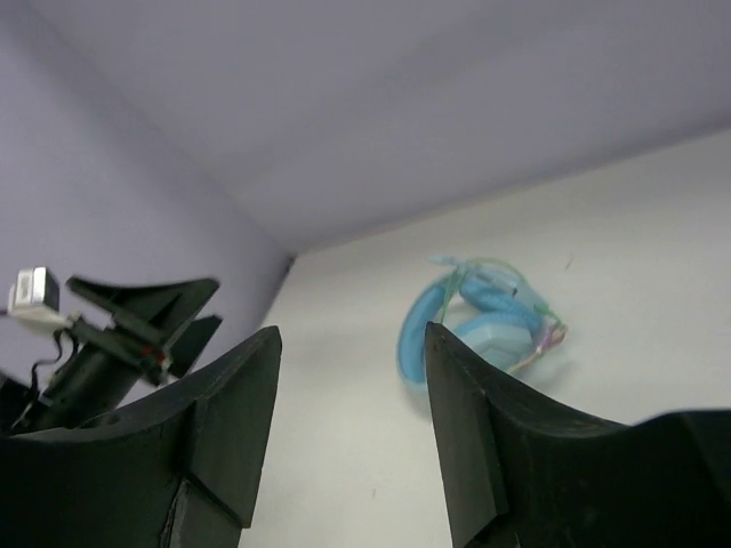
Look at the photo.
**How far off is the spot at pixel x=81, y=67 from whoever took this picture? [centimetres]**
85.4

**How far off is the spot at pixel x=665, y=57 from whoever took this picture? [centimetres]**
56.0

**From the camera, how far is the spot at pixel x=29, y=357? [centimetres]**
71.6

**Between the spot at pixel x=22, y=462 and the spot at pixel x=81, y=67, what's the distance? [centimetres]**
104.7

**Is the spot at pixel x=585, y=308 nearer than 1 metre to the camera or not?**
yes

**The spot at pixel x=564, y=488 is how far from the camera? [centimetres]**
5.1

